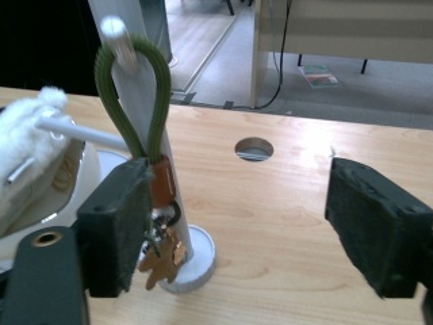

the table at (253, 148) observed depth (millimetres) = 399
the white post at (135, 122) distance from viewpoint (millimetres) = 144
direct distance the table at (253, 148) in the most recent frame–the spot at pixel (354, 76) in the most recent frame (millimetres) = 1757
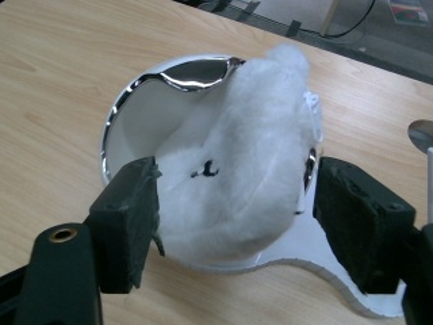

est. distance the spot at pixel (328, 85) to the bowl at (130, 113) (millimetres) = 248
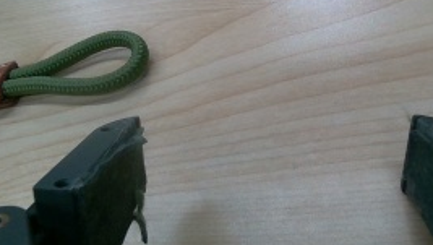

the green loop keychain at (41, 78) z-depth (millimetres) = 157
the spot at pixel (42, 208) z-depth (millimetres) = 66
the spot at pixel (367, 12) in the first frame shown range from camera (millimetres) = 1211
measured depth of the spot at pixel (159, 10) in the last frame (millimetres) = 174
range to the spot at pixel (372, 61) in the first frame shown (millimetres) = 2002
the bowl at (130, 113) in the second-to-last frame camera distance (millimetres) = 182
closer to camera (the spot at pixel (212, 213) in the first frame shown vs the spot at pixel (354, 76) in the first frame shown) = spot at pixel (212, 213) in the first frame shown
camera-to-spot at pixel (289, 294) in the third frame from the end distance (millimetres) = 239
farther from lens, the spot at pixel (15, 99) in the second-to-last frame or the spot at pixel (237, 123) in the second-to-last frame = spot at pixel (15, 99) in the second-to-last frame
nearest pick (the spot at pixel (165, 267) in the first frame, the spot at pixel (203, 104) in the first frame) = spot at pixel (165, 267) in the first frame
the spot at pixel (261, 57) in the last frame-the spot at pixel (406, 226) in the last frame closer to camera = spot at pixel (406, 226) in the last frame
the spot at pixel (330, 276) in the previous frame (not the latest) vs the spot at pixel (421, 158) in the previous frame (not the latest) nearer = spot at pixel (330, 276) in the previous frame (not the latest)
